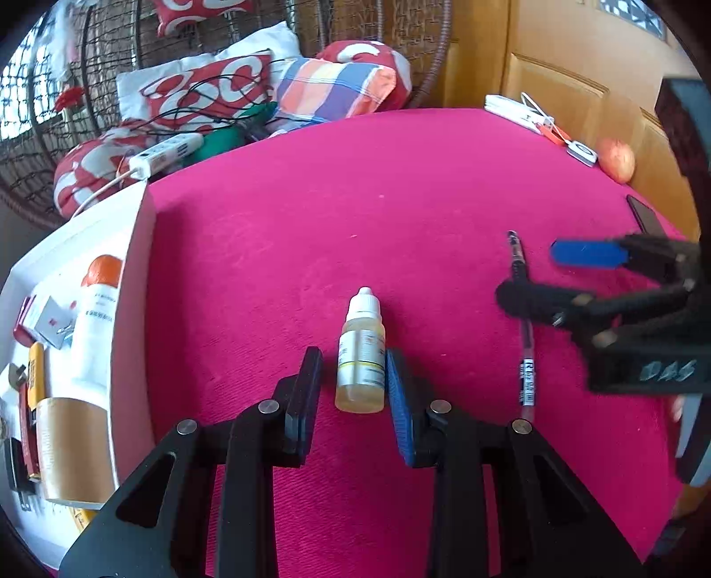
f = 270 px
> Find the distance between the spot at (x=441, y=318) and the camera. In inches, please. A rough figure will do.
6 in
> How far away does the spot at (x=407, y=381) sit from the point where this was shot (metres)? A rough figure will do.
0.09 m
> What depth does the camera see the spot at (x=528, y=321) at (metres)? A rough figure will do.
0.13 m
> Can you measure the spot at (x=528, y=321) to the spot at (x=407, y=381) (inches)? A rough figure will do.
4 in
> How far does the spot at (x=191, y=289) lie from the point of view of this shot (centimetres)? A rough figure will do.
16 cm
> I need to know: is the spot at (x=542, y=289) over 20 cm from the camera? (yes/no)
no
